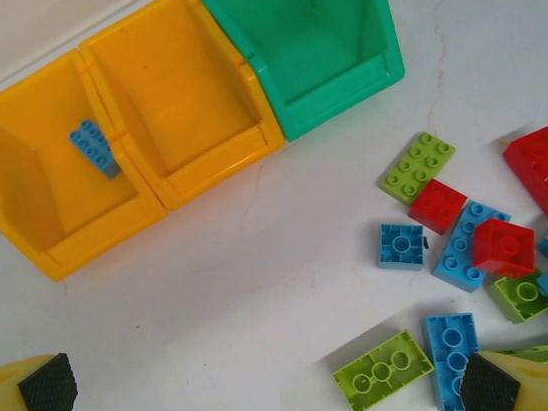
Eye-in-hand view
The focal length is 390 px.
Question: Rotate this picture by 180°. Which side is the blue brick at (450, 333) on relative to the blue lego at (88, 138), right or left?
Answer: Left

Question: Taking the blue lego at (88, 138) as zero, is the gripper's sideways error toward the camera's left or right?
Answer: Right

Question: Cropping in from just one edge, from which edge, bottom or top, would the blue lego at (88, 138) survive longer than the blue brick at (450, 333)?
Answer: Bottom

